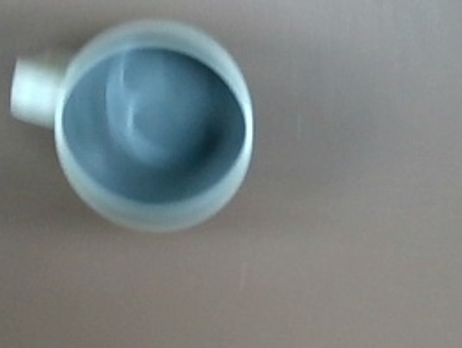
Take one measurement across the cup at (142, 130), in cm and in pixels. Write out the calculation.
True span ≈ 8.8 cm
Edge pixels: (59, 158), (248, 95)
Span in pixels = √((248 − 59)² + (158 − 95)²) = 199 px
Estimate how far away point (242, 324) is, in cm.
40.6
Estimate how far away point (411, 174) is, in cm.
38.6
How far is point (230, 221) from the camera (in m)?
0.391
